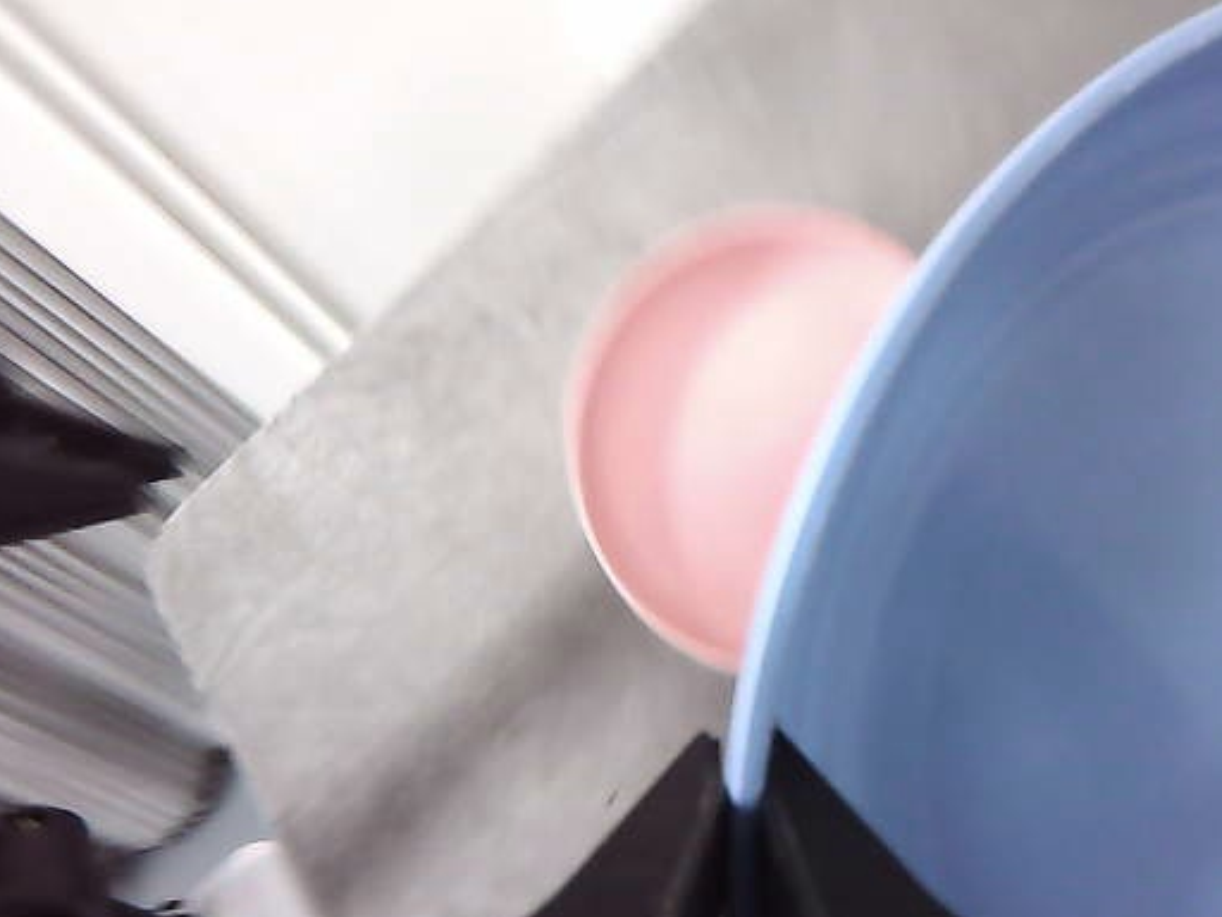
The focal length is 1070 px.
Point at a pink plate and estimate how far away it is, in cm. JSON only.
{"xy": [705, 431], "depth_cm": 50.6}
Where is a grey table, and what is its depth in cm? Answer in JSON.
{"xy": [428, 586], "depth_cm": 67.0}
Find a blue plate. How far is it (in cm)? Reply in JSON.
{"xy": [1146, 634], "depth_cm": 13.3}
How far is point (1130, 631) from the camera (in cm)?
13.2
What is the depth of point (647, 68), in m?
0.912
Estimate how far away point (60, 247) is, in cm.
126.0
